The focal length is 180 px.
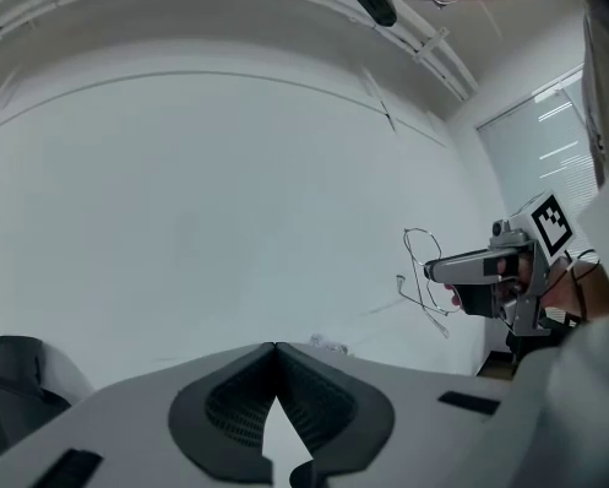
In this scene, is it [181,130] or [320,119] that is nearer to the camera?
[181,130]

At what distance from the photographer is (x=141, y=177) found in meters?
0.402

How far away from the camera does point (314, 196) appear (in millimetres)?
656

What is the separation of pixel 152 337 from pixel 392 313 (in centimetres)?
85.5

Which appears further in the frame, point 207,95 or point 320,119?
point 320,119

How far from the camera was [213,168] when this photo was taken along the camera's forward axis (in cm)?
51.1

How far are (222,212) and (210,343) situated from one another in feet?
1.231

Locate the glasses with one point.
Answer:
[420, 264]

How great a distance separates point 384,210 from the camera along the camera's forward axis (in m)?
0.813

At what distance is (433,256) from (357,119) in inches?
33.02

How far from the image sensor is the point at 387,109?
3.544ft

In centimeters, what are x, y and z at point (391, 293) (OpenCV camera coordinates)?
(37.0, 20.5, 74.2)

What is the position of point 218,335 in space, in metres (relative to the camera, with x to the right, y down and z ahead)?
(-0.228, 0.250, 0.433)

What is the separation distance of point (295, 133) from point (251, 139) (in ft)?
0.628

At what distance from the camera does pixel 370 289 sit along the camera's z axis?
0.693 meters

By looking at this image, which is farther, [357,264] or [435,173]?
[435,173]

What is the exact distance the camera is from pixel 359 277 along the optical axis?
0.678 m

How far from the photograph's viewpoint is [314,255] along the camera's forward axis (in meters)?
0.611
